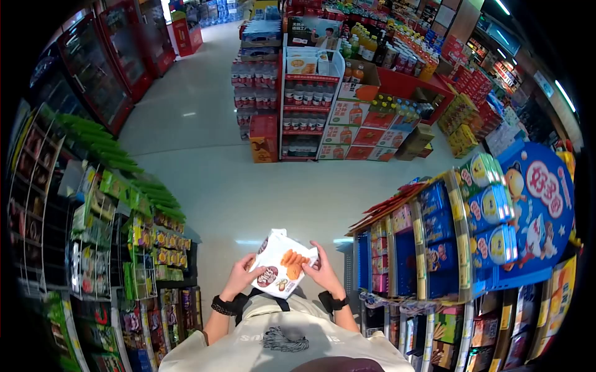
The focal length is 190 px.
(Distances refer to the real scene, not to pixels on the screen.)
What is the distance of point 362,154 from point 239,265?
5.535 ft

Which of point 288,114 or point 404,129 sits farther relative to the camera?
point 404,129

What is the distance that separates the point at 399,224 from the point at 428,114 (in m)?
1.628

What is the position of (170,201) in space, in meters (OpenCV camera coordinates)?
(-0.609, 0.032, 0.766)

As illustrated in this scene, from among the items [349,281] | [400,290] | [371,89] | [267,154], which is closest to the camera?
[400,290]

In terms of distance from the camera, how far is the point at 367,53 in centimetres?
102.5

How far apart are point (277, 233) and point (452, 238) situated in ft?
1.721

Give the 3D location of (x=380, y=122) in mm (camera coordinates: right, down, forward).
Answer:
(697, -609, 1417)

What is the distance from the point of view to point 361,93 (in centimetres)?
109.9

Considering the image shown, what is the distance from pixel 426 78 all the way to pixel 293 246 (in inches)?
69.33

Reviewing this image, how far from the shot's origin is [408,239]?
73.5cm

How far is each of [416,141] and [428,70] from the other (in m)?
0.832

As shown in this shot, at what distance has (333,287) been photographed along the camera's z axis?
45.9 cm

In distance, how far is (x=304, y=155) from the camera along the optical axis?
5.698ft

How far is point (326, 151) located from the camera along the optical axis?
1734mm

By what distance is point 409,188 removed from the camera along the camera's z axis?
585 millimetres

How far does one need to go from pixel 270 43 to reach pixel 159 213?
1.235 meters

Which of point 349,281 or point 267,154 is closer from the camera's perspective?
point 349,281

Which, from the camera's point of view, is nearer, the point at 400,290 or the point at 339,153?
the point at 400,290

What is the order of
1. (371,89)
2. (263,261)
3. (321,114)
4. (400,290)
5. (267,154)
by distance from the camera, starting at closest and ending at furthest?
(263,261) < (400,290) < (371,89) < (321,114) < (267,154)

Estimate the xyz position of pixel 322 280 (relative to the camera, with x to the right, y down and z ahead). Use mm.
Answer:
(66, 226, 468)

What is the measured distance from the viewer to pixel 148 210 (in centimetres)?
61.8

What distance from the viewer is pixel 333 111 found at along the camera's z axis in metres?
1.277
